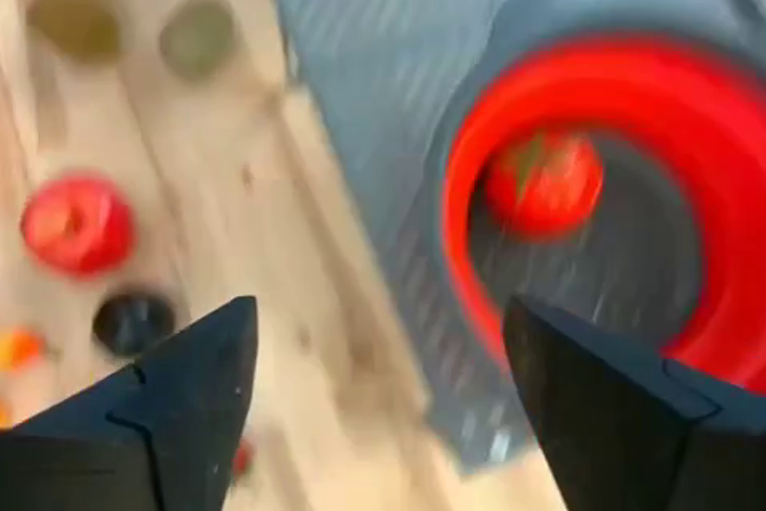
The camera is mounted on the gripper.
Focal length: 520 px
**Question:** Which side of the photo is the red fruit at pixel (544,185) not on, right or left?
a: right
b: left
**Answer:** b: left

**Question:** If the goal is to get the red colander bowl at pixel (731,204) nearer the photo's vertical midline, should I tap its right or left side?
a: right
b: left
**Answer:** a: right

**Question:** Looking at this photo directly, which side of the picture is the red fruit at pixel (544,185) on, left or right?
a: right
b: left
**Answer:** a: right

